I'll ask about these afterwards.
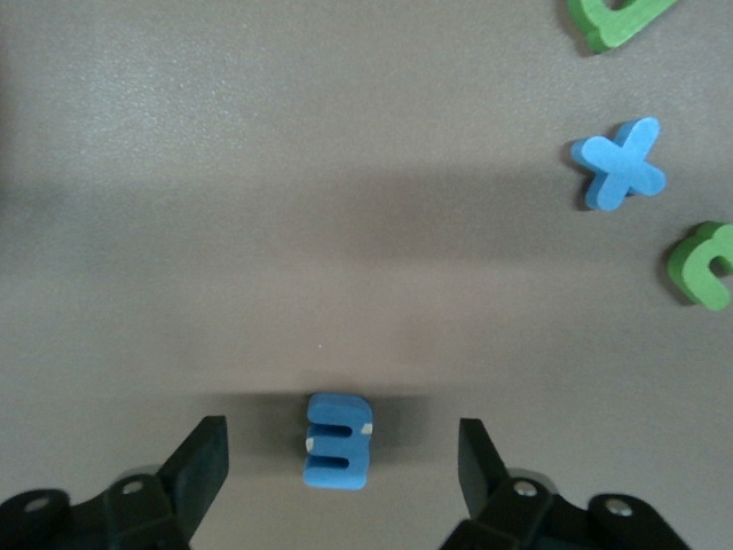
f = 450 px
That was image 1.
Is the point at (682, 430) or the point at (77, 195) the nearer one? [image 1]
The point at (77, 195).
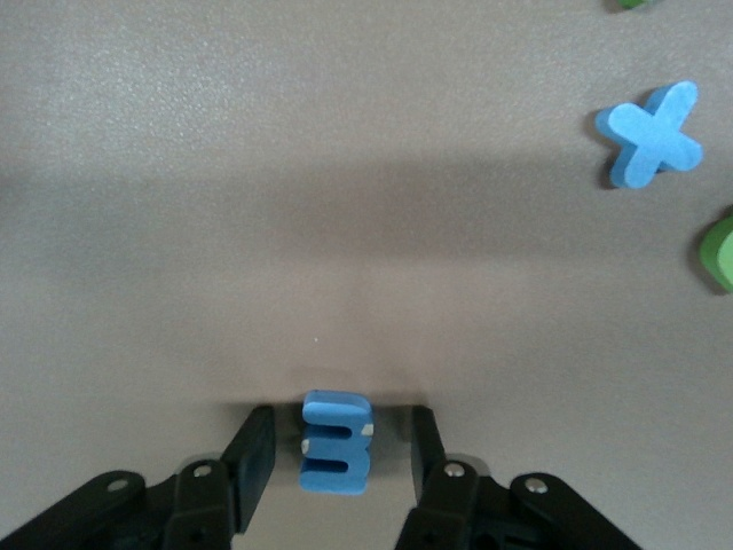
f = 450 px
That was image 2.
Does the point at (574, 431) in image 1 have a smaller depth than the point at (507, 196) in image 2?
No.
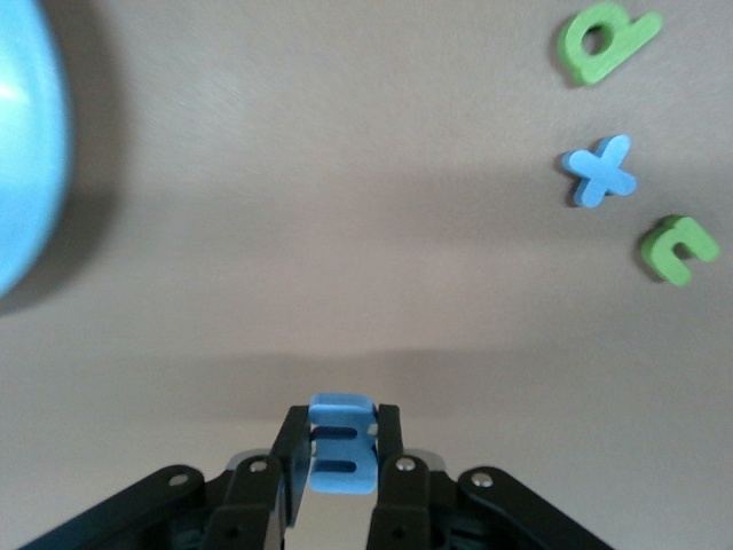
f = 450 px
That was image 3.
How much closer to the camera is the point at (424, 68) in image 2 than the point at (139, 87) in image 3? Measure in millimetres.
56 mm.
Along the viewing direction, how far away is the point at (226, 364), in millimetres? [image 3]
215 mm.
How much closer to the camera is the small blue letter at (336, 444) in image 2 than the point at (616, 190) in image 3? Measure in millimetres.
29 mm.
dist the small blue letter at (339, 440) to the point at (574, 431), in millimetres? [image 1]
91 mm.
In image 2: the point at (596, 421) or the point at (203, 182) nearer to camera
The point at (203, 182).
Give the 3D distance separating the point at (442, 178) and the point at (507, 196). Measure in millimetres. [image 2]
21 mm.
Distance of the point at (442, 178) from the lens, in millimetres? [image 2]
131 mm.
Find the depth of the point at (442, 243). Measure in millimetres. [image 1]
150 mm.
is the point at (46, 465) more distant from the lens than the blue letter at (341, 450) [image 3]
Yes.
